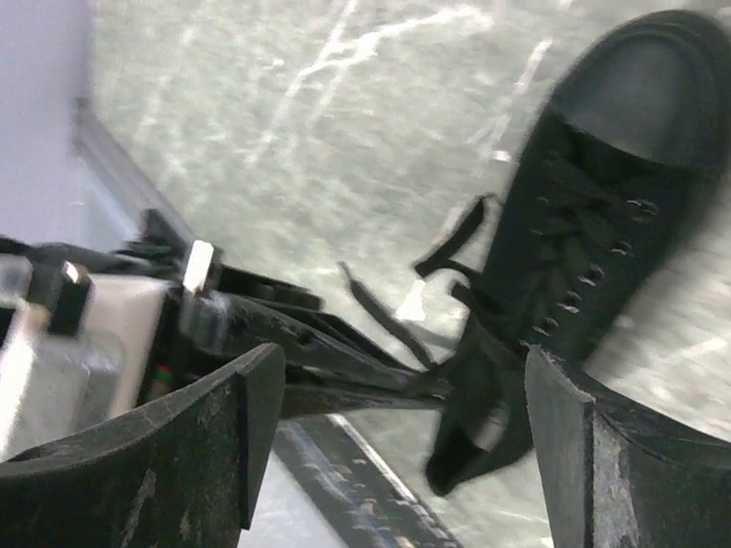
> how far r the fingers from the shoe at pixel (625,157)
Distance is 0.128 m.
